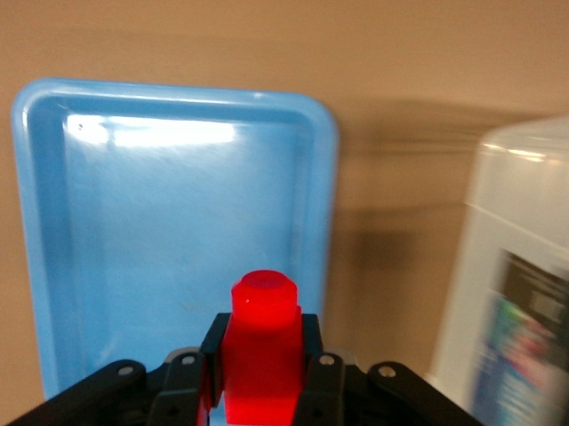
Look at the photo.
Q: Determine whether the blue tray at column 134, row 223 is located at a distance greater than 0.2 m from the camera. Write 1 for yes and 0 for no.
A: 1
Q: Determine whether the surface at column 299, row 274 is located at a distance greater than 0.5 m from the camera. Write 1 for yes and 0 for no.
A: 0
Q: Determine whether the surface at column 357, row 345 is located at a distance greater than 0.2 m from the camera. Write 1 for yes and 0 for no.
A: 1
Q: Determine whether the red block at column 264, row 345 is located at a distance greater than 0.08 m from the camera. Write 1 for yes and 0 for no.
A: 1
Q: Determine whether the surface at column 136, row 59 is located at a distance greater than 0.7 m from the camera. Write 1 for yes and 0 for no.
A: 0
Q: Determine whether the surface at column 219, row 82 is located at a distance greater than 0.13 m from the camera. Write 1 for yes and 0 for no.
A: 1
